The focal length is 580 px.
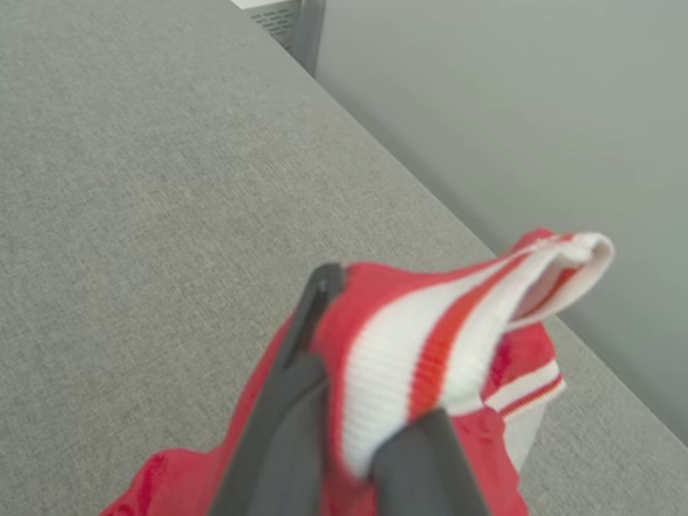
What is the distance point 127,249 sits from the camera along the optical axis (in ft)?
1.02

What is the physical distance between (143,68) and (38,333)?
0.22m

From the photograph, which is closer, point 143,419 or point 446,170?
point 143,419

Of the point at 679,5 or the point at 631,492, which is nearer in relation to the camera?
the point at 631,492

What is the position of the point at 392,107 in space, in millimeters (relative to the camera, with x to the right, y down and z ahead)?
(61, -190, 714)

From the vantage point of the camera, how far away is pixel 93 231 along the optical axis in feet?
1.03

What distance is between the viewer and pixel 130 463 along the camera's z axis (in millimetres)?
251

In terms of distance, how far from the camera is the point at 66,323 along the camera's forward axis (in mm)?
282

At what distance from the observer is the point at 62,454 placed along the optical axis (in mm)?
248

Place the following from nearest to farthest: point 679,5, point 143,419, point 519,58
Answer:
point 143,419, point 679,5, point 519,58

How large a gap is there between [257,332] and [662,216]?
1.156 ft

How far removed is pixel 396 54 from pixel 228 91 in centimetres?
32.0

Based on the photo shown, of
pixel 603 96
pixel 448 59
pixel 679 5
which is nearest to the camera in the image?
pixel 679 5

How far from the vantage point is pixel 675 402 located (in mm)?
519

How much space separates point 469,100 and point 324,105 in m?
0.22

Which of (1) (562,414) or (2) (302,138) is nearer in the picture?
(1) (562,414)

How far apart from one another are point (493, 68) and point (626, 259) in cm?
21.8

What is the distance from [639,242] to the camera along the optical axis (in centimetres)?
49.1

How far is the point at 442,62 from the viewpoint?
1.989 feet

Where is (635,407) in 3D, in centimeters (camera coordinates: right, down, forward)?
(16.8, 8.6, 33.6)

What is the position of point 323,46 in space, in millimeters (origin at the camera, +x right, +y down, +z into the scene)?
(-30, -304, 801)

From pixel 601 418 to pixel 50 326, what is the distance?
0.969ft

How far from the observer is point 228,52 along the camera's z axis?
1.474 ft
